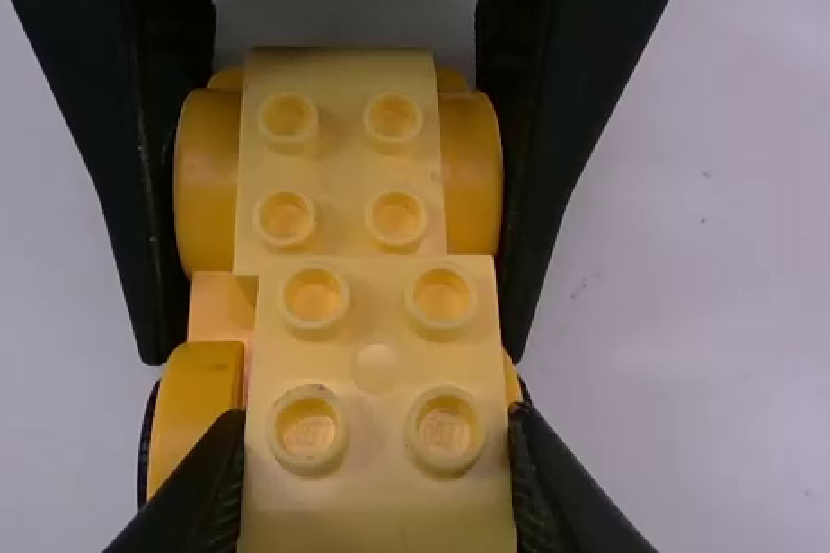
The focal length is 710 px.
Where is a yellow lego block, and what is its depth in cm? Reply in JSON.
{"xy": [378, 489], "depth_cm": 8.1}
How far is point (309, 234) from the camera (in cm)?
9.9
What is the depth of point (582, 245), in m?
0.149
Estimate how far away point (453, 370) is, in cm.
8.8
